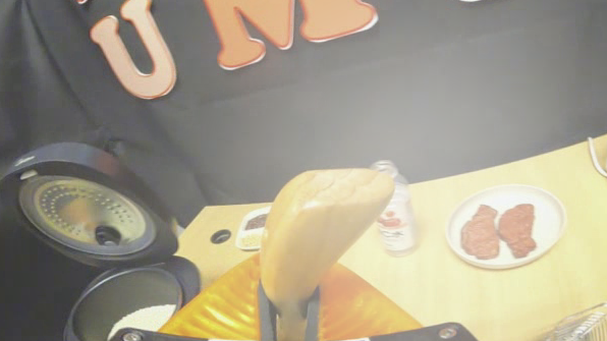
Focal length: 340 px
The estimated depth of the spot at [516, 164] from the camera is 23.6 in.
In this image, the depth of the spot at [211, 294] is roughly 4.3 in.
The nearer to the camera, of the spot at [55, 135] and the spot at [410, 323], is the spot at [410, 323].
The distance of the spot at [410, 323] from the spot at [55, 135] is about 45.4 in.
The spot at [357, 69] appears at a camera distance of 24.5 in.
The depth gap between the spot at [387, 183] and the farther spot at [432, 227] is 18.6 in.
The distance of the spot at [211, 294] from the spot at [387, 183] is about 3.0 in.
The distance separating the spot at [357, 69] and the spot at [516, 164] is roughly 16.6 in.
